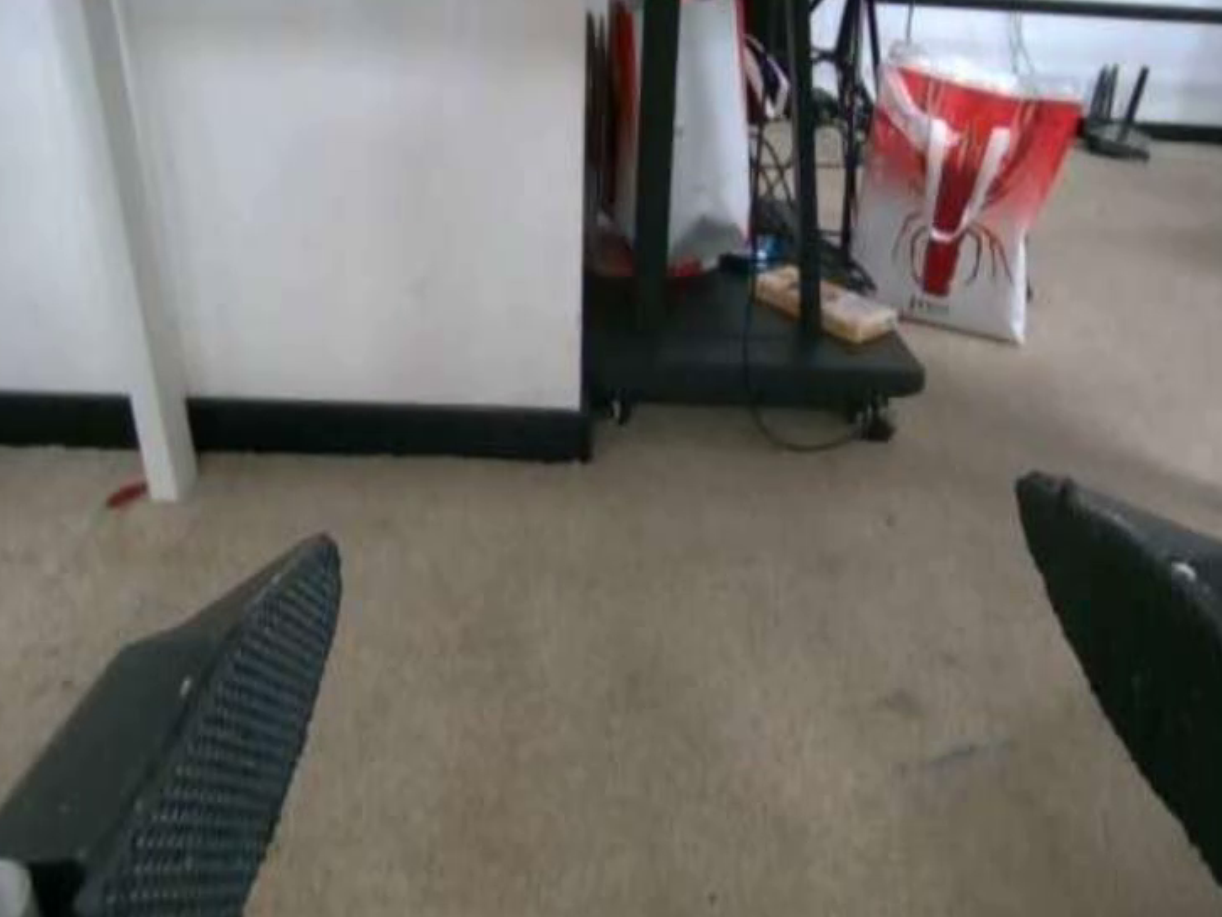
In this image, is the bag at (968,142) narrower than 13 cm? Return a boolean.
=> False
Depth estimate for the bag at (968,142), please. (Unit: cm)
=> 119.9 cm
